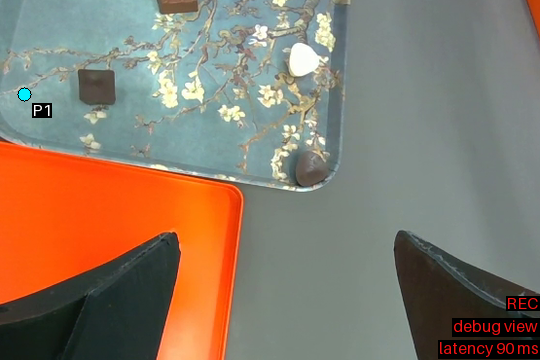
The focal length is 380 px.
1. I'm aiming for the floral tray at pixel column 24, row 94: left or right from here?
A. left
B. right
A.
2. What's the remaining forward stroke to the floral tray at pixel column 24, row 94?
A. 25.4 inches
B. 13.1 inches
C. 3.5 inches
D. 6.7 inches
D.
